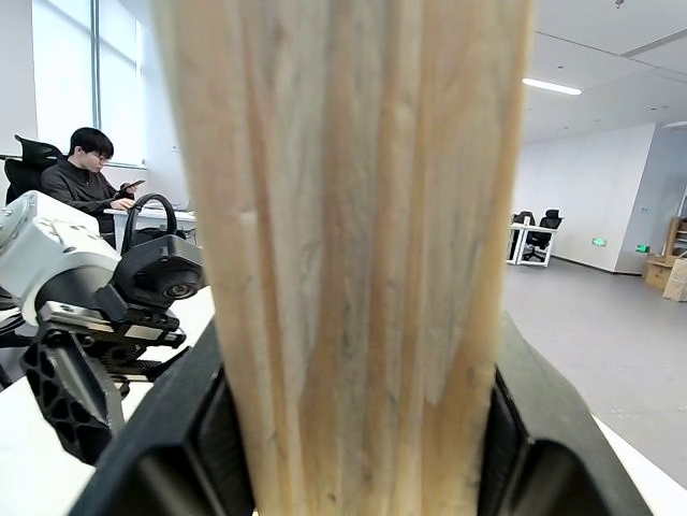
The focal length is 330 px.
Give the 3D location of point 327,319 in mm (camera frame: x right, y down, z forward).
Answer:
(-5, 8, 60)

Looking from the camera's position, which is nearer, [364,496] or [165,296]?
[364,496]

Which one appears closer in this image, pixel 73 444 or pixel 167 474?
pixel 167 474

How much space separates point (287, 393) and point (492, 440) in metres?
0.04

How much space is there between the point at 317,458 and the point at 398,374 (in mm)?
25

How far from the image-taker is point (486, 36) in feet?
0.15

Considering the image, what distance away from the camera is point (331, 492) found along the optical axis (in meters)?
0.07

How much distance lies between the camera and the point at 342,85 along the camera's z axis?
48 millimetres

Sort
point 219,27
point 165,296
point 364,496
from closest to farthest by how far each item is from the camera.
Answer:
point 219,27, point 364,496, point 165,296

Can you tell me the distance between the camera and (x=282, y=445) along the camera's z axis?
0.07m

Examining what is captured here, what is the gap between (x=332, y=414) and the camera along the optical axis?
0.209 feet

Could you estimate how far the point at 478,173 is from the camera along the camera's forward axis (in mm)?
52

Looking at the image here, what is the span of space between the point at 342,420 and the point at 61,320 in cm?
17.7

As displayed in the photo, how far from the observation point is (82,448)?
0.13m

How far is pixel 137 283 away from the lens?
0.20m

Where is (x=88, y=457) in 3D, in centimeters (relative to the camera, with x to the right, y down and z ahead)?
(-10.6, 7.3, 12.9)

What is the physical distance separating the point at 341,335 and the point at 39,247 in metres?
0.27

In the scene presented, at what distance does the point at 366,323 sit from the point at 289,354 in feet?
0.05

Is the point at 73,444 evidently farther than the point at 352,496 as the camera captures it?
Yes

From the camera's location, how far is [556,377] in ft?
0.20

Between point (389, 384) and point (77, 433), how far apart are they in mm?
142

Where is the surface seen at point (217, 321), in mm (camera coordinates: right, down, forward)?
(-25, 9, 60)

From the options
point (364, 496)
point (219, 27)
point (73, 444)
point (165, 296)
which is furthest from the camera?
point (165, 296)
